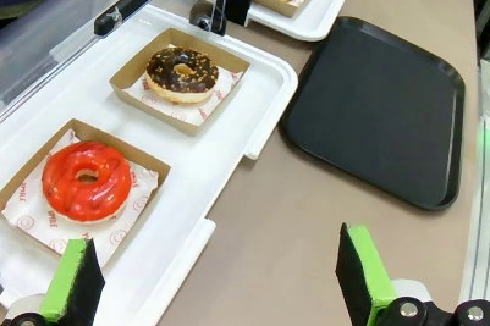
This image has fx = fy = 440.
Which side of the red-iced donut located at [84, 178] is the chocolate-iced donut located at [182, 75] on, right or left?
right
Which has less clearance from the photo's top edge, the chocolate-iced donut located at [182, 75] or the red-iced donut located at [84, 178]?
the chocolate-iced donut
To guide a person at the camera from the chocolate-iced donut located at [182, 75] to the red-iced donut located at [84, 178], do I say go right or left?
left
Is the square brown cardboard holder located at [126, 77] closest to the right or left edge of the photo?
left
